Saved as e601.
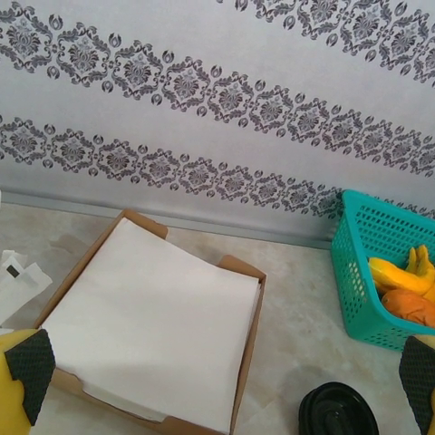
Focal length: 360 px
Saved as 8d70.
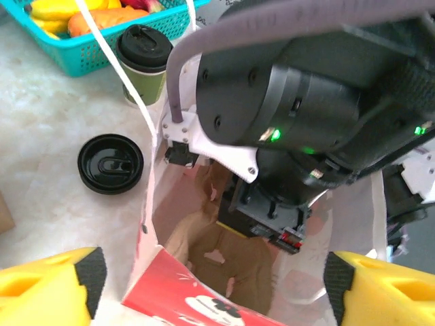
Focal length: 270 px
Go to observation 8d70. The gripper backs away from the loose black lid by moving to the right.
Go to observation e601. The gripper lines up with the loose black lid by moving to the right.
